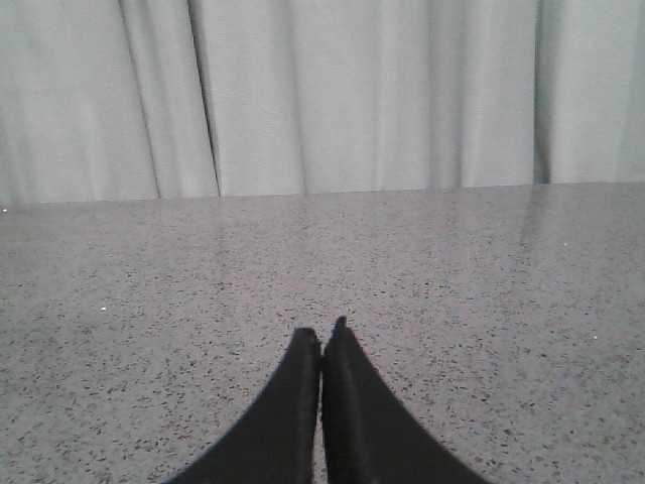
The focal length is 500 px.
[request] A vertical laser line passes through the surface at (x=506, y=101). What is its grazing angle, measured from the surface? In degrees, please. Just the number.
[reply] 1
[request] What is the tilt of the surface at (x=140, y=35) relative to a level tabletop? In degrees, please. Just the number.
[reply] 89
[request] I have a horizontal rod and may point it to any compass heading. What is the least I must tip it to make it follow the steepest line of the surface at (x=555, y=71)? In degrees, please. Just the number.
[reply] 87
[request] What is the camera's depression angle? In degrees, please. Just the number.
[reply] 21
